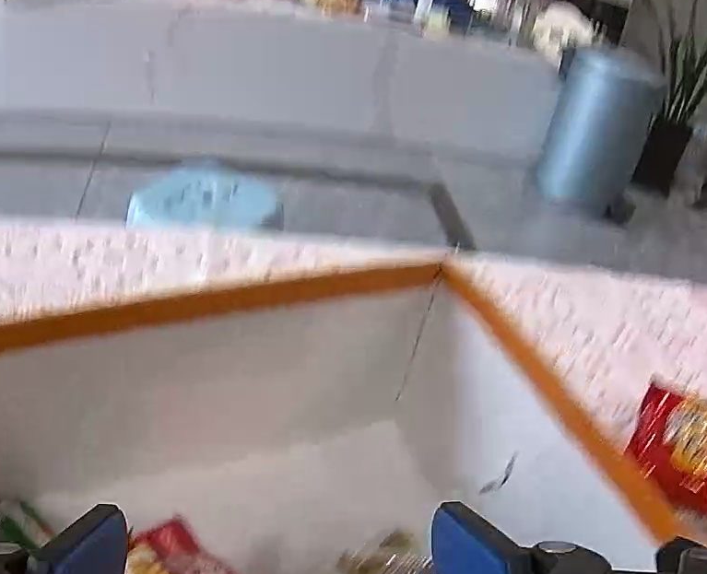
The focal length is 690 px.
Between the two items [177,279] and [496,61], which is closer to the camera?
[177,279]

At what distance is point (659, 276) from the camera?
4.898 feet

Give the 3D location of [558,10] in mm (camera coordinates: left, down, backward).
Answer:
(-542, -724, -1647)

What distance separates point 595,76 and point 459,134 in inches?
15.21

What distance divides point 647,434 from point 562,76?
1.41 m

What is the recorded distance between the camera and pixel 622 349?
0.50 m

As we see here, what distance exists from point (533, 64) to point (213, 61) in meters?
0.77

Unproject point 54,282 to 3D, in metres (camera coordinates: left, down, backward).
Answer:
(0.195, -0.006, -0.424)

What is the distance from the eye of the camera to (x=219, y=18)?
57.46 inches

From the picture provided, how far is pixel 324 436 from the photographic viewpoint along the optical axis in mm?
360

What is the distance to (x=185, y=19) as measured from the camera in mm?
1447

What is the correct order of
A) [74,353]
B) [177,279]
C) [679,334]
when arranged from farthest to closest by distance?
1. [679,334]
2. [177,279]
3. [74,353]

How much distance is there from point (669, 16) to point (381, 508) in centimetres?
202.9

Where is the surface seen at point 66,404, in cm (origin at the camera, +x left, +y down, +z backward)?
(11.7, 4.7, -26.3)

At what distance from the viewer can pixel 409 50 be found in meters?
1.57

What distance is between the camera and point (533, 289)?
0.54 metres

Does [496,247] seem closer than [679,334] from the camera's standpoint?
No

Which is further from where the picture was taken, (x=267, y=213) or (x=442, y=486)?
(x=267, y=213)

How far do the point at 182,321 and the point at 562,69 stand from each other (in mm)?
1564

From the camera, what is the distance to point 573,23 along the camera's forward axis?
1624 mm

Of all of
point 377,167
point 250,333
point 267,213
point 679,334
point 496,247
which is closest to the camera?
point 250,333

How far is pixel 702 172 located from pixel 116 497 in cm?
222.5

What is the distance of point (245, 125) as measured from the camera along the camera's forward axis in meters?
1.63
